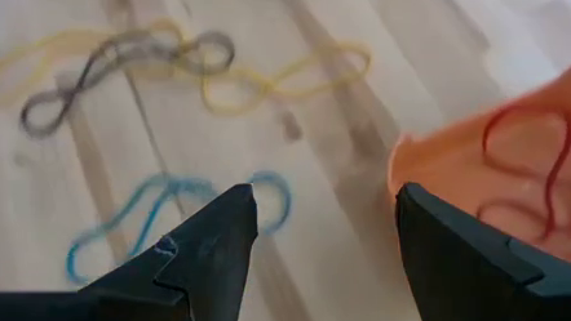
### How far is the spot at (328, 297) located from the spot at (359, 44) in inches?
The distance is about 6.5 inches.

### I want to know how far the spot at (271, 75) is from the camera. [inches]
Approximately 10.9 inches.

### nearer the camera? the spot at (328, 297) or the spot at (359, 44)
the spot at (328, 297)

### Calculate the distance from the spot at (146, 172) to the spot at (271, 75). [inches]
Straight line: 4.0 inches.

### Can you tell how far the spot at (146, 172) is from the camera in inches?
About 10.2 inches from the camera.

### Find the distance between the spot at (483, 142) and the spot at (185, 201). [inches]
Best guess: 7.2 inches.

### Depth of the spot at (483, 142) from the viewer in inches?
The depth is 10.0 inches.

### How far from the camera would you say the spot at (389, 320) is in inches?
It's 9.3 inches away.

